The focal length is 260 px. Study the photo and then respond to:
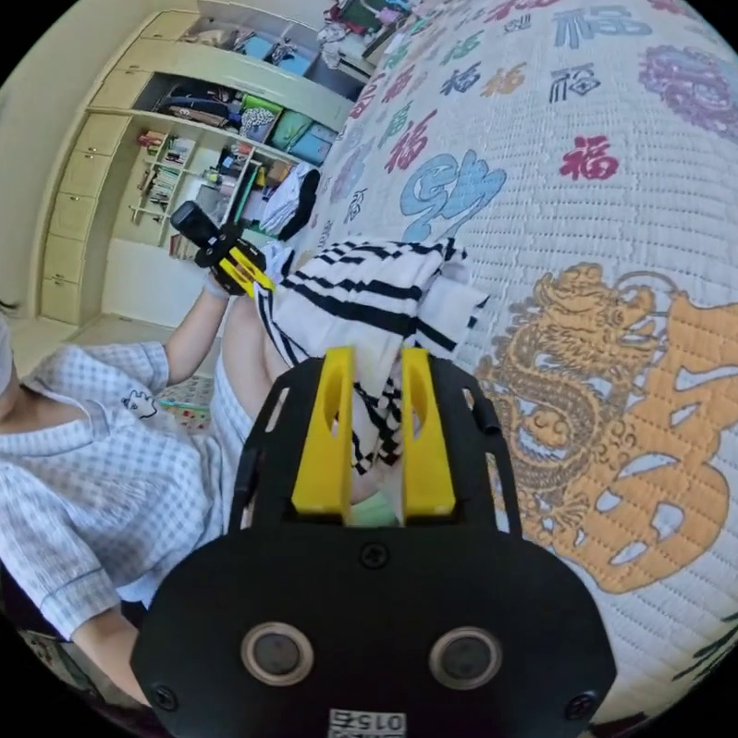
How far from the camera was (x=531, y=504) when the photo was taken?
110 mm

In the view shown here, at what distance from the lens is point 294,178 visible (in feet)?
2.009

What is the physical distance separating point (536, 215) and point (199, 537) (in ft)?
1.404

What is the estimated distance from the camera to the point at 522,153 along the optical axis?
0.130 meters

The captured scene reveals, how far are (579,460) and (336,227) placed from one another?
18.35 inches

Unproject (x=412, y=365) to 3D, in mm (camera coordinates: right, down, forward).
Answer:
(17, -1, 104)

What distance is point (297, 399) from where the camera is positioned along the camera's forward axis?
0.090 metres

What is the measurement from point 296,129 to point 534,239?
238.2cm

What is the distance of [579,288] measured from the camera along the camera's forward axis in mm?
104

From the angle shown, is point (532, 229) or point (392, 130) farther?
point (392, 130)

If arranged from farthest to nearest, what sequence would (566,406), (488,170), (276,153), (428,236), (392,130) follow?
(276,153)
(392,130)
(428,236)
(488,170)
(566,406)

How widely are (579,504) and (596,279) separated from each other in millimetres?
111

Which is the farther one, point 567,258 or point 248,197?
point 248,197

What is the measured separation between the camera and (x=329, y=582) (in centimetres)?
4.2

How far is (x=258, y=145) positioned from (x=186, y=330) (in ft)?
6.413

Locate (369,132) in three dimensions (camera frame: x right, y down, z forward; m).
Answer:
(-0.002, -0.484, 0.399)

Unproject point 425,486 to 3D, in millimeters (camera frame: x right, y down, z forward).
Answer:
(15, 31, 64)

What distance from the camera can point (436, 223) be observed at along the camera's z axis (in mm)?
204

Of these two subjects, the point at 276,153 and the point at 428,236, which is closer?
the point at 428,236

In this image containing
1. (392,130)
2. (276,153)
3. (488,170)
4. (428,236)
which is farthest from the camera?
(276,153)

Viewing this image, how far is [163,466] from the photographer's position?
9.48 inches

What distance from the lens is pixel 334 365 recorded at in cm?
10.5
